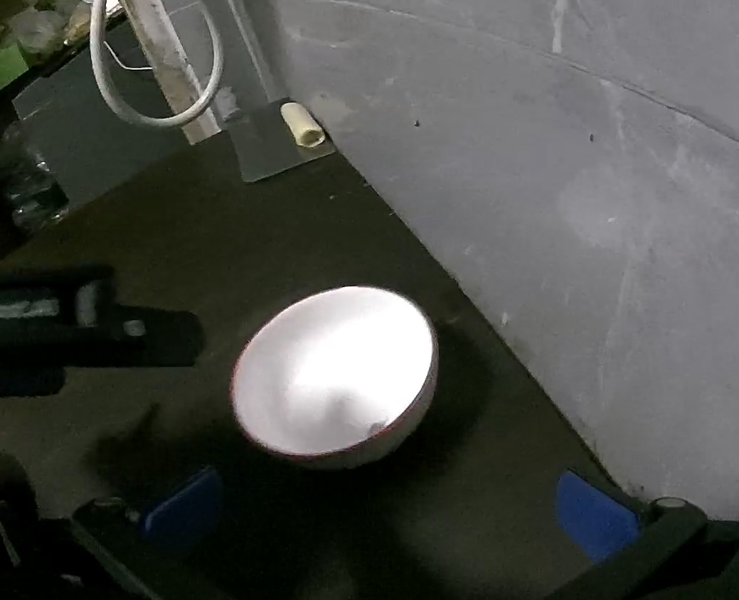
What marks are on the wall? Pale smudges, streaks and small dark spots.
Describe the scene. A white bowl sits on a dark surface beside a grey wall, with blue-tipped gripper fingers in the foreground. Behind it, a pale yellow cylindrical object lies on a flat grey sheet near the wall. A thick pale cable loops down at the upper left, and another dark mechanical part reaches in from the left.
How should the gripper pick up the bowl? Pinch its rim gently.
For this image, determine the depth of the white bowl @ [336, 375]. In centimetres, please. 23.0 cm
